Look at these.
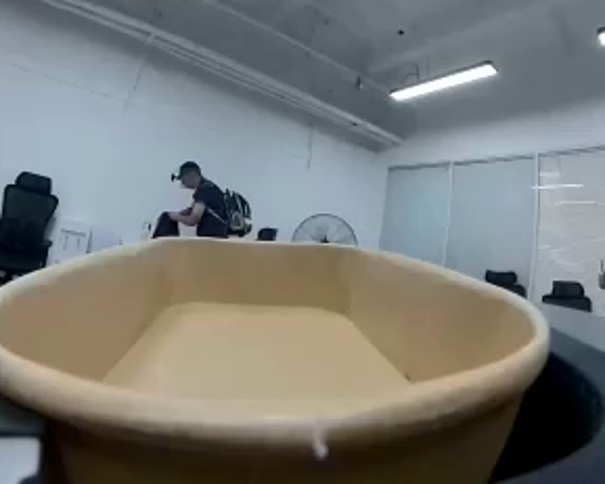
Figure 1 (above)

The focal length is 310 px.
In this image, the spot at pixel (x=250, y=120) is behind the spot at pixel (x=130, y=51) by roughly 3.2ft.
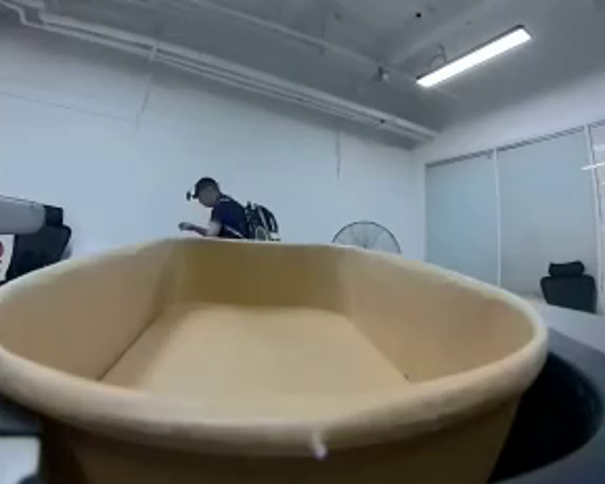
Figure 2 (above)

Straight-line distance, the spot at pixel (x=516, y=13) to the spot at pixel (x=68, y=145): 16.5ft.
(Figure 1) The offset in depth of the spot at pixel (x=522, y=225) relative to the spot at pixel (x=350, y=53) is -2.0ft.
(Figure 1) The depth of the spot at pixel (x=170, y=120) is 10.4ft.
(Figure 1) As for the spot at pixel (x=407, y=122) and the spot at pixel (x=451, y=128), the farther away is the spot at pixel (x=407, y=122).
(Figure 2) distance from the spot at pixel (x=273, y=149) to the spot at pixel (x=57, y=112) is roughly 7.9ft
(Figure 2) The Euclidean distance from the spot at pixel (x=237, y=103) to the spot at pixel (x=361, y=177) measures 6.2ft.
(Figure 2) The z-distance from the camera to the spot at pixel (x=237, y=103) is 11.0ft.
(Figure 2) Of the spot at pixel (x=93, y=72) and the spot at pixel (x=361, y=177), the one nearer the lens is the spot at pixel (x=93, y=72).
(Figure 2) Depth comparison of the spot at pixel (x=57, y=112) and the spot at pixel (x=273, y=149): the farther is the spot at pixel (x=273, y=149).
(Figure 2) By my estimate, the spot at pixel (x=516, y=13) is 8.5ft from the camera.
